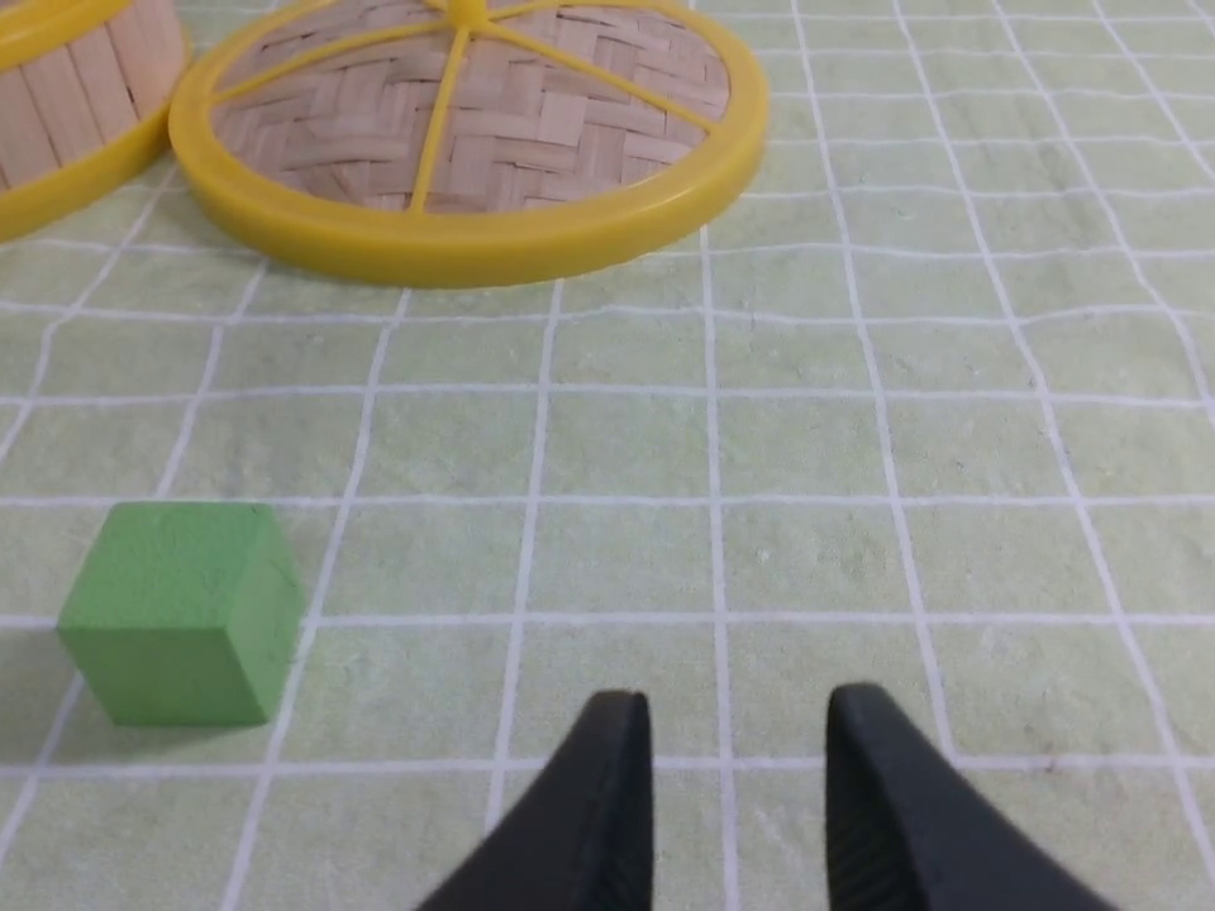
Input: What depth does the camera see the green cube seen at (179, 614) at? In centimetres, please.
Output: Approximately 22.7 centimetres
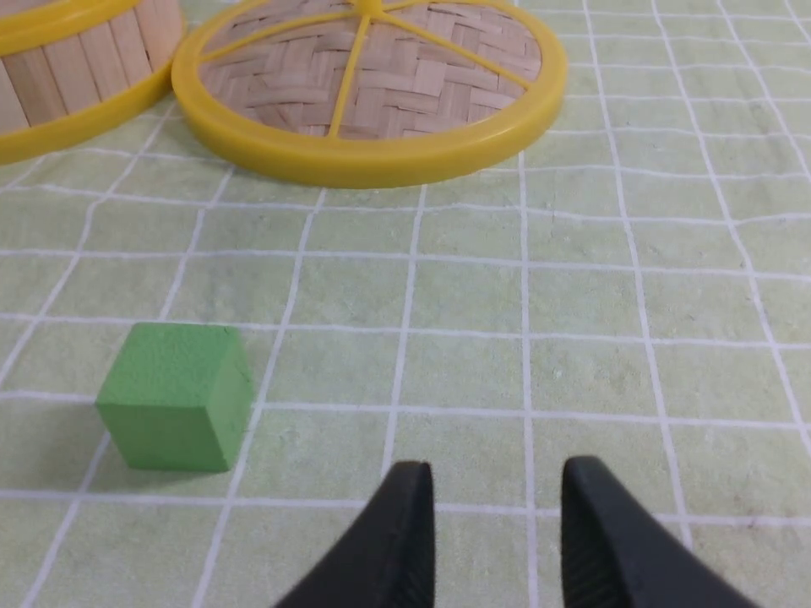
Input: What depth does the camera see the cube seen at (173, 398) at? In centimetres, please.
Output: Approximately 23.1 centimetres
